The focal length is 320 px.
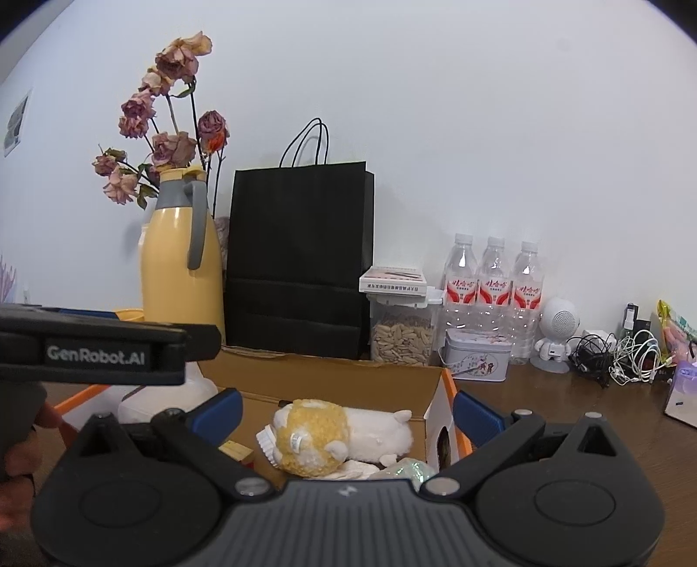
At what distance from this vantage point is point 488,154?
0.517m

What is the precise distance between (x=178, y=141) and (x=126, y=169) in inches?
5.30

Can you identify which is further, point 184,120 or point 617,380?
point 184,120

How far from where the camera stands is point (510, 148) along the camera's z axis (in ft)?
1.652

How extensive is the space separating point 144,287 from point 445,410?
459 mm

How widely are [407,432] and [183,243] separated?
387 millimetres

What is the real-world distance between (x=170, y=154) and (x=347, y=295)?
38.9cm

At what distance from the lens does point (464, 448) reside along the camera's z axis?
0.615 feet

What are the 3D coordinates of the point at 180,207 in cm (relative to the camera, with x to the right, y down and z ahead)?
(-25.2, -16.0, 42.2)

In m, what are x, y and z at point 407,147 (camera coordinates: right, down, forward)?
(0.112, -0.315, 0.548)

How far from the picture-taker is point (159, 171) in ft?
1.456

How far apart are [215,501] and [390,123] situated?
0.645 metres

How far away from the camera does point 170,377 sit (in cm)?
10.2

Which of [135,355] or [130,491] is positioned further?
[135,355]

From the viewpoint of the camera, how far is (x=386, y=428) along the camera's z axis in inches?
10.74

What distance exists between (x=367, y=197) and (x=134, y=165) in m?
0.689

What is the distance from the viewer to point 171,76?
33.1 cm

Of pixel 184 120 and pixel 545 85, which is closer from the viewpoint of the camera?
pixel 545 85

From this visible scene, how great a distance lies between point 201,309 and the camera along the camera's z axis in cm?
45.5

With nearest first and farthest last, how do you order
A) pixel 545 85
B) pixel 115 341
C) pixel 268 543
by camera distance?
1. pixel 268 543
2. pixel 115 341
3. pixel 545 85

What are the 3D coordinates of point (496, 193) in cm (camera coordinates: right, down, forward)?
(27.7, -22.5, 53.1)

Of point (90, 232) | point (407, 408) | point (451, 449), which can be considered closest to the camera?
point (451, 449)

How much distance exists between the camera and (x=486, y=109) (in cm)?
49.5
